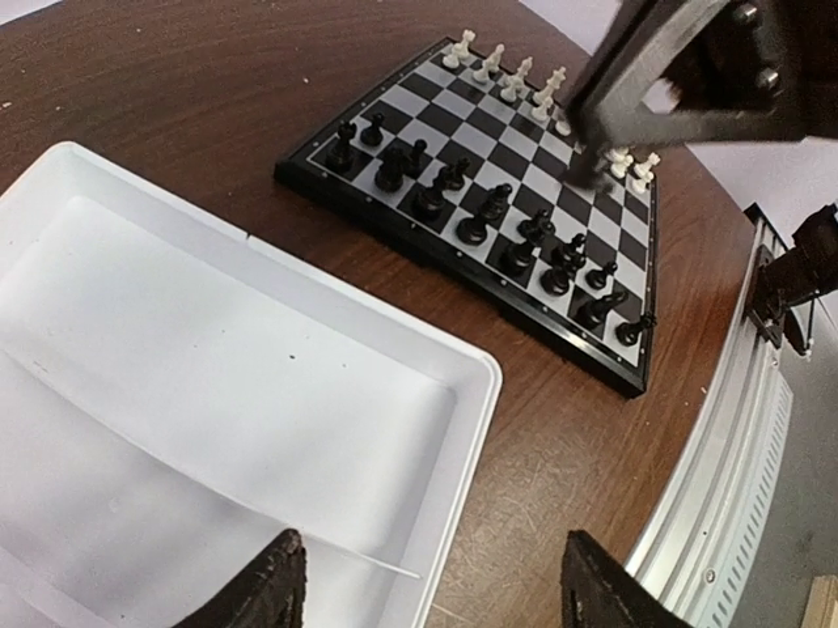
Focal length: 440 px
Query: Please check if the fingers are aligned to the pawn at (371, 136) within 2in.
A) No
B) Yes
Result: A
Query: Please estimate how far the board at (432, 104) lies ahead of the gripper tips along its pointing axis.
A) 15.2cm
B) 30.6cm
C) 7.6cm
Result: B
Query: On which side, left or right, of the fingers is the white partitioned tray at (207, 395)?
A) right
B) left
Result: B
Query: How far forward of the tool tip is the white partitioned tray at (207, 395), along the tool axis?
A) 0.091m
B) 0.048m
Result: A
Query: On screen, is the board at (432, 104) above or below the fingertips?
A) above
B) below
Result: A
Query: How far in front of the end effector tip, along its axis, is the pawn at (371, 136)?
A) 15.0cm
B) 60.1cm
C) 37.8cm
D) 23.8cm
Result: D
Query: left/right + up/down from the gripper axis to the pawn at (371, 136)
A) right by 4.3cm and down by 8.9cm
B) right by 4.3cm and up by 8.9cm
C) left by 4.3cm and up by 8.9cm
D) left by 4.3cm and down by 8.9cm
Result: C
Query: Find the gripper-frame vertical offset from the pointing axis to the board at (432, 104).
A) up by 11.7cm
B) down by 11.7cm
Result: A
